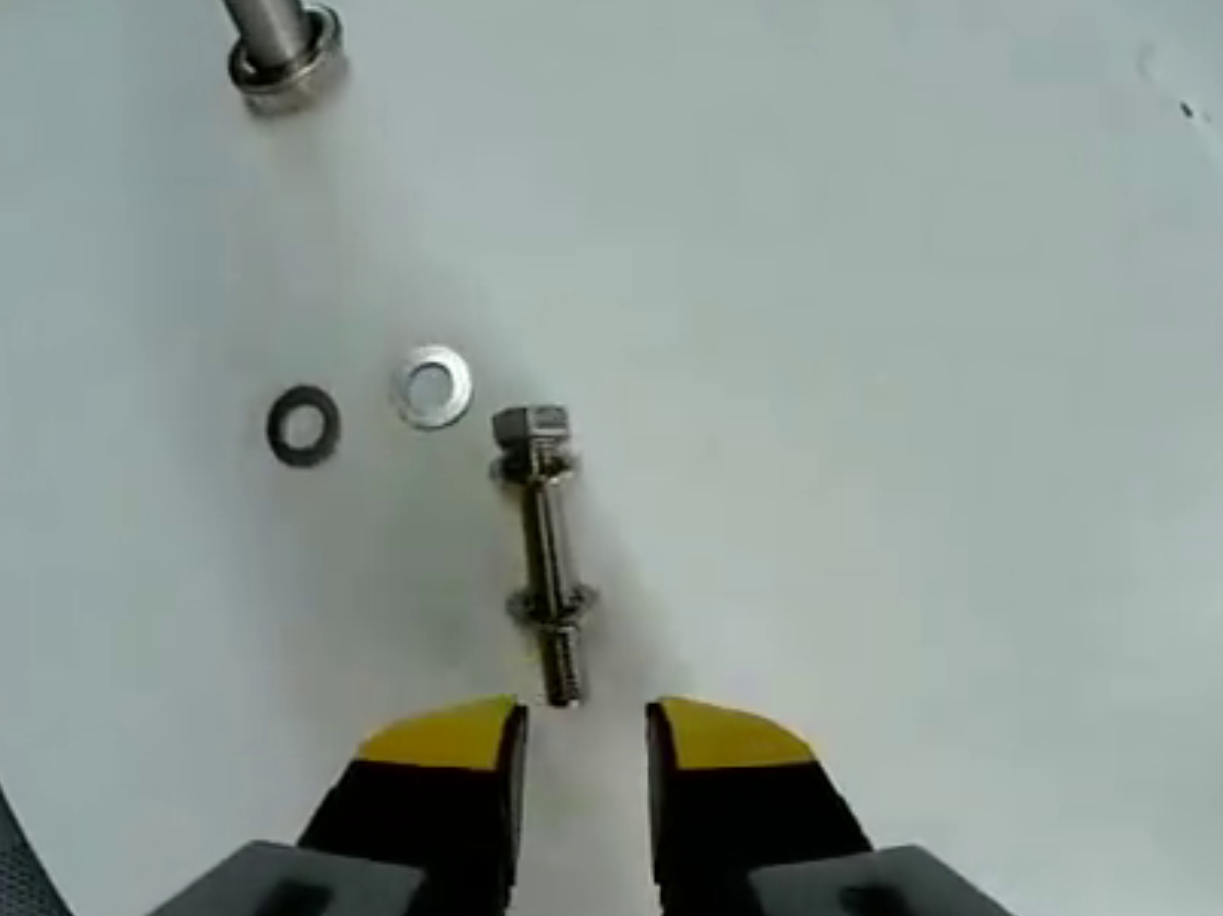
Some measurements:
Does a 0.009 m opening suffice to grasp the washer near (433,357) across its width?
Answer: no
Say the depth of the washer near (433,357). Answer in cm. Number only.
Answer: 15.3
